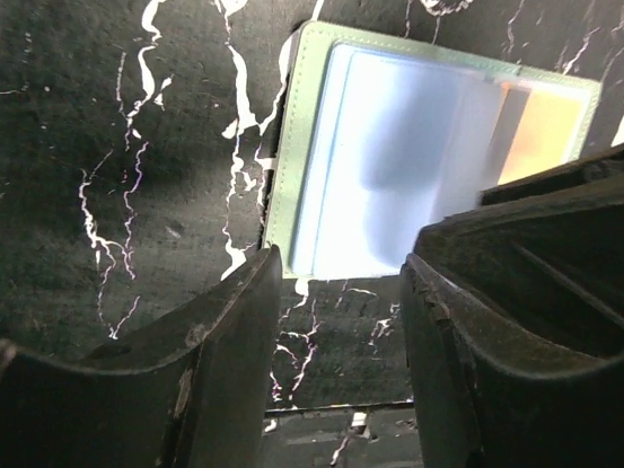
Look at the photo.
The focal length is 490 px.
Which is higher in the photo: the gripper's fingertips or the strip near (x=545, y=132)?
the strip near (x=545, y=132)
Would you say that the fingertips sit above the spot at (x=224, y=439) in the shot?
yes
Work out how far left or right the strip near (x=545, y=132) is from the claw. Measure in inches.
right by 3.9 in
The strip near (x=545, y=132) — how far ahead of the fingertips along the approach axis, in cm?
9.2 cm
